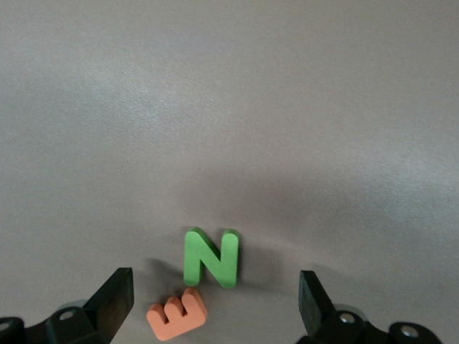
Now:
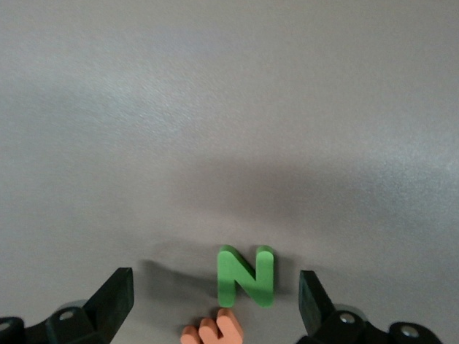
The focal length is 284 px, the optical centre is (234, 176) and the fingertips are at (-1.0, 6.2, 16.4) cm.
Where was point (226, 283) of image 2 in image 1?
[192, 262]
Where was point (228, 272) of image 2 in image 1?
[195, 252]
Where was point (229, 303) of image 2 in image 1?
[194, 282]
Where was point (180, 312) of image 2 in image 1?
[149, 290]
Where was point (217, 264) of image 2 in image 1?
[185, 243]
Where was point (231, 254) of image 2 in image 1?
[198, 235]
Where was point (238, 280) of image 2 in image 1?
[204, 260]
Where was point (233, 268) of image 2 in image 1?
[199, 249]
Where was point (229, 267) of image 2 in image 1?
[196, 248]
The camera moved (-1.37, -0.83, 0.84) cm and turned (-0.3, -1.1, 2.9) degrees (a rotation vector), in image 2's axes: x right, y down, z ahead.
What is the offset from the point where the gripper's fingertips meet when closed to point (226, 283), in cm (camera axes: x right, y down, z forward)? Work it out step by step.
Match in image 1: (192, 262)
Lens distortion: small
Without the rotation = (192, 262) rotated by (0.3, 1.1, -2.9) degrees = (202, 262)
Parallax in x = 202 - 226 = -24 px
Pixels from centre = 202 - 234 = -32 px
Depth = (focal length × move right - pixels from centre × move ahead) / parallax = (284 × (-1.37) - (-32) × 0.84) / (-24) = (-389.08 - (-26.88)) / (-24) = -362.2 / (-24) = 15.1 cm
Right of the camera = (x - centre x) × depth / focal length = (226 - 234) × 15.1 / 284 = -0.4 cm
Down from the camera = (y - centre y) × depth / focal length = (283 - 176) × 15.1 / 284 = 5.7 cm
Offset = (right, down, depth) - fingertips = (-0.4, 5.7, 15.1) - (-1.0, 6.2, 16.4) = (0.6, -0.5, -1.3) cm
Is that point where the fingertips would close? yes
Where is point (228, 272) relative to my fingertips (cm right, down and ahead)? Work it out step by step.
Match in image 1: (195, 252)
Lens distortion: small
Without the rotation = (195, 252) rotated by (0.3, 1.1, -2.9) degrees = (204, 252)
Parallax in x = 204 - 228 = -24 px
Pixels from centre = 204 - 234 = -30 px
Depth = (focal length × move right - pixels from centre × move ahead) / parallax = (284 × (-1.37) - (-30) × 0.84) / (-24) = (-389.08 - (-25.2)) / (-24) = -363.88 / (-24) = 15.2 cm
Right of the camera = (x - centre x) × depth / focal length = (228 - 234) × 15.2 / 284 = -0.3 cm
Down from the camera = (y - centre y) × depth / focal length = (272 - 176) × 15.2 / 284 = 5.1 cm
Offset = (right, down, depth) - fingertips = (-0.3, 5.1, 15.2) - (-1.0, 6.2, 16.4) = (0.7, -1.1, -1.2) cm
Is that point where the fingertips would close? maybe
